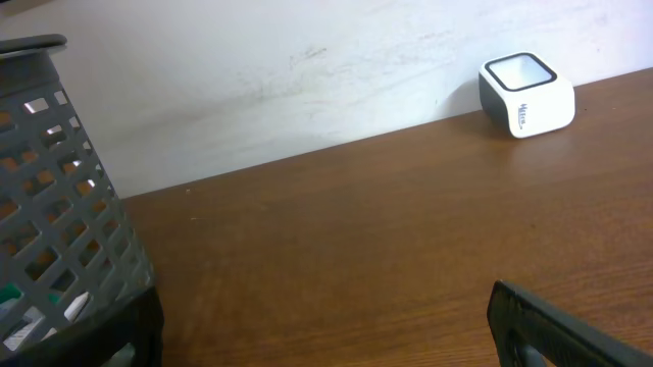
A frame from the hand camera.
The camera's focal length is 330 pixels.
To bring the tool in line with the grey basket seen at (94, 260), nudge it left.
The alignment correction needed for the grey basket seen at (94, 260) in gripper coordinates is 191 mm to the left and 102 mm down.
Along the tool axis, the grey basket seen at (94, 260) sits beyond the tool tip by 143 mm.
